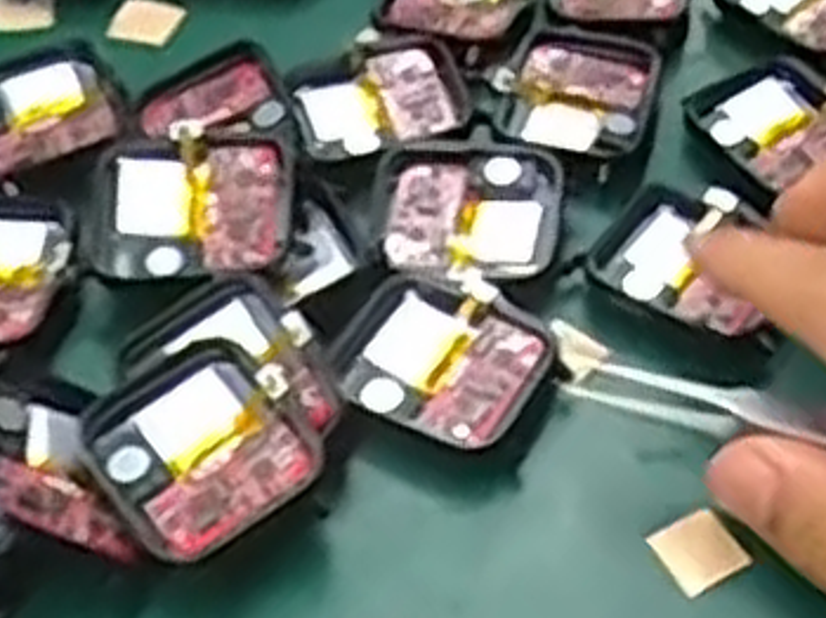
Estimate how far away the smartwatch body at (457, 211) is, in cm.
34.6
